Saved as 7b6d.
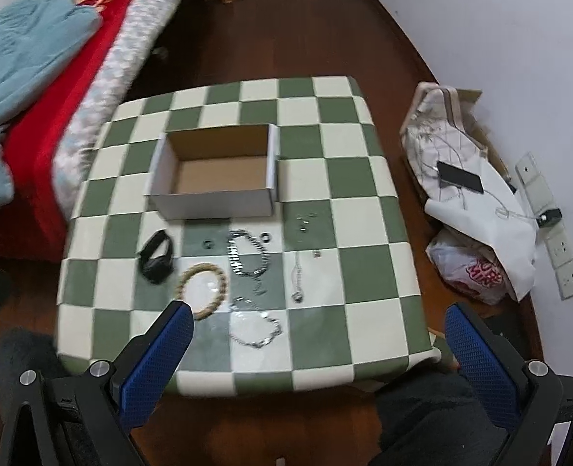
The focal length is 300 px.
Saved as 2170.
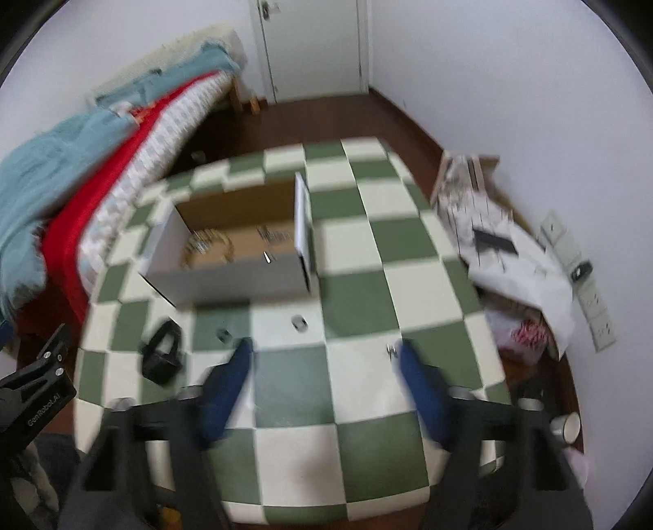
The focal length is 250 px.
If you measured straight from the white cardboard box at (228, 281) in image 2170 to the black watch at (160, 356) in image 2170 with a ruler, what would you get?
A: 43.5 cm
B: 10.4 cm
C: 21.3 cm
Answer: B
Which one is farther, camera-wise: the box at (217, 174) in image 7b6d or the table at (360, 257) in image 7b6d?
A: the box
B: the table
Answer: A
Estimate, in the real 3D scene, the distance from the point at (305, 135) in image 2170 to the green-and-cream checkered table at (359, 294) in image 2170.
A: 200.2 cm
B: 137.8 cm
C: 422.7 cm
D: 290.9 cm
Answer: B
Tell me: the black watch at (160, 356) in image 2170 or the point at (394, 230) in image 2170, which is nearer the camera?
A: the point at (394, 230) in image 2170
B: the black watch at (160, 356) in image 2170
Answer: B
